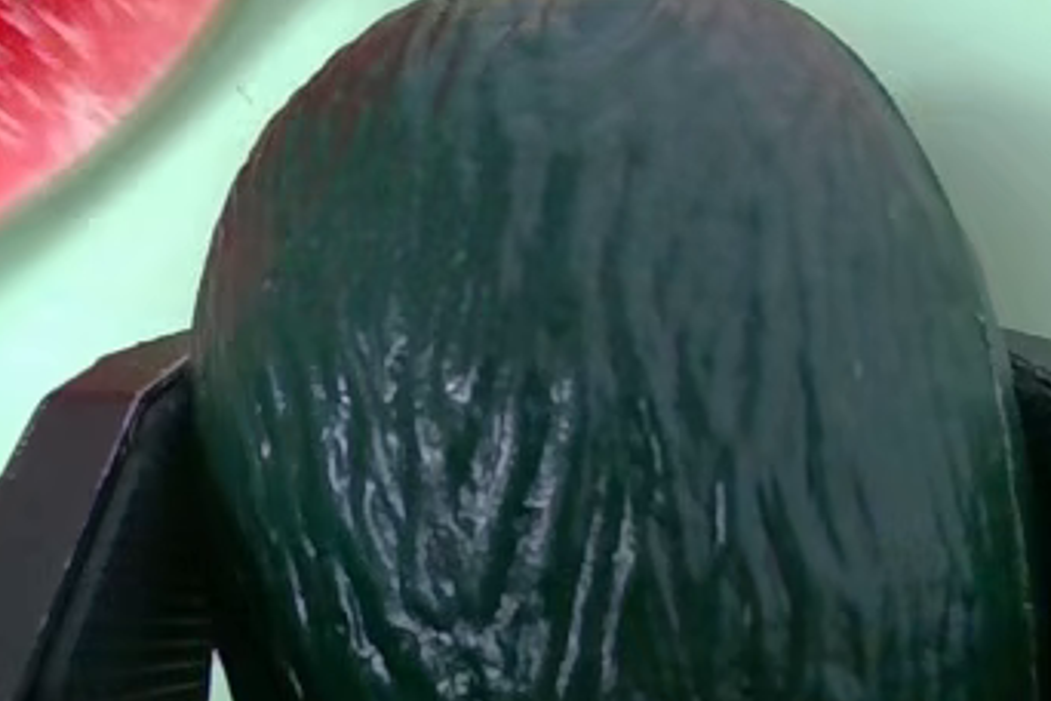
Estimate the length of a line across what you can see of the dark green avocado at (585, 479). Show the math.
True size ≈ 4.7 cm
Opposite edges: (213, 479), (1024, 479)
Size in pixels = 1024 − 213 = 811 px
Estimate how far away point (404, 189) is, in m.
0.07
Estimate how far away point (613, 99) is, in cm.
7.2
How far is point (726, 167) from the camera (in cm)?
7.0
